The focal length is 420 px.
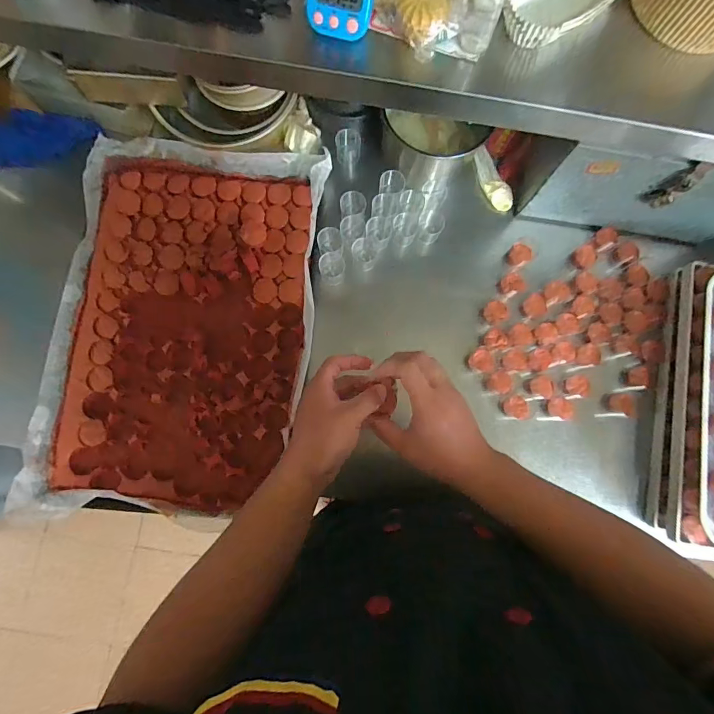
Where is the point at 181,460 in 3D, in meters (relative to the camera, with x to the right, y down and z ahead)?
(-0.282, 0.165, 0.676)

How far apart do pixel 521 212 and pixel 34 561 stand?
1786 millimetres

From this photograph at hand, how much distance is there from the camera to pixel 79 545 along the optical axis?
136.4 centimetres

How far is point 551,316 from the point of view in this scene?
702mm

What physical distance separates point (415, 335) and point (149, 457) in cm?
49.2

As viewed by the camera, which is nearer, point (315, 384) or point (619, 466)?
point (315, 384)

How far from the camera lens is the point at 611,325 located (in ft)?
2.367

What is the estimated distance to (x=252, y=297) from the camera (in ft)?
2.352

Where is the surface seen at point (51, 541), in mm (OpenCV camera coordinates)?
(-994, 597, 1384)

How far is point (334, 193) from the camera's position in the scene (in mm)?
811

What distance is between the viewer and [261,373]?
2.296ft

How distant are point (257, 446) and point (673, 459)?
663 mm

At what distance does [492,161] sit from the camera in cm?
76.4

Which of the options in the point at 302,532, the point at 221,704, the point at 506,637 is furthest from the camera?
the point at 302,532

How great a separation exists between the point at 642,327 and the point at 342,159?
0.617 meters

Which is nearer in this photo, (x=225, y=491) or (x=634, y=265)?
(x=225, y=491)

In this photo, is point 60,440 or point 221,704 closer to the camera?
point 221,704

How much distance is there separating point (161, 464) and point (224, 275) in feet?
1.069

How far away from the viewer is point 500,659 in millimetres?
266

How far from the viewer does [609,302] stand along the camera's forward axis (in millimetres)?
726

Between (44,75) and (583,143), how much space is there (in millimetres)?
906

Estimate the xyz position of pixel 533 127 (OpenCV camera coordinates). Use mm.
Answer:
(251, -329, 583)

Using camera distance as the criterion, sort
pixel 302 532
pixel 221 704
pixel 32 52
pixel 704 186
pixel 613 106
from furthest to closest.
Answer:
pixel 32 52
pixel 704 186
pixel 613 106
pixel 302 532
pixel 221 704
